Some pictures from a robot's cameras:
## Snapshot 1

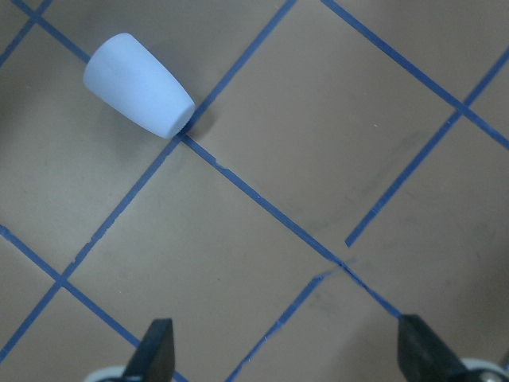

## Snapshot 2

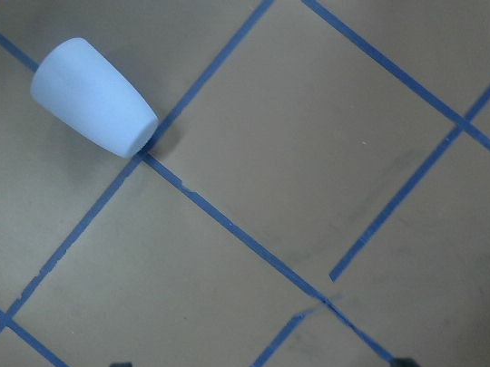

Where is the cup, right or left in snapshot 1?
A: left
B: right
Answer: A
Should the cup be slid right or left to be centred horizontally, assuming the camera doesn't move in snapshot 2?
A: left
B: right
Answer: B
